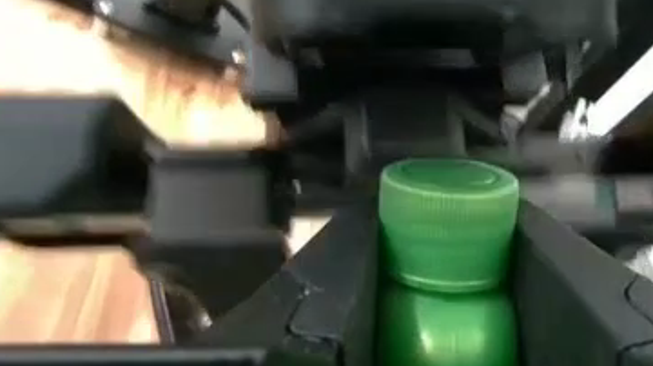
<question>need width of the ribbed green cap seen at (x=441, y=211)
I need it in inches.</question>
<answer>0.8 in</answer>
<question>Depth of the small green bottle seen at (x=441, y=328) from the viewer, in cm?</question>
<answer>8.4 cm</answer>
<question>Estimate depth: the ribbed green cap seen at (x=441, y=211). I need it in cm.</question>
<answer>8.4 cm</answer>
